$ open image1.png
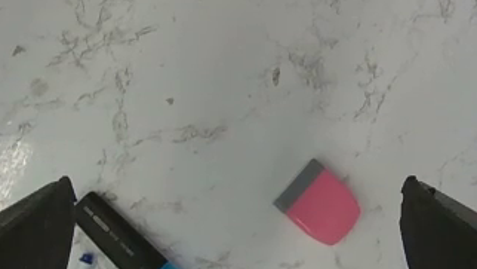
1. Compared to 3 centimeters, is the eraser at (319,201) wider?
yes
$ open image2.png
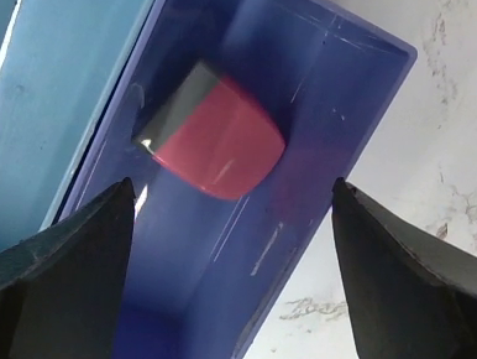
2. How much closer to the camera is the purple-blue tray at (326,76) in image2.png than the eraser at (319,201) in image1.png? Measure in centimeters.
21.2 centimeters
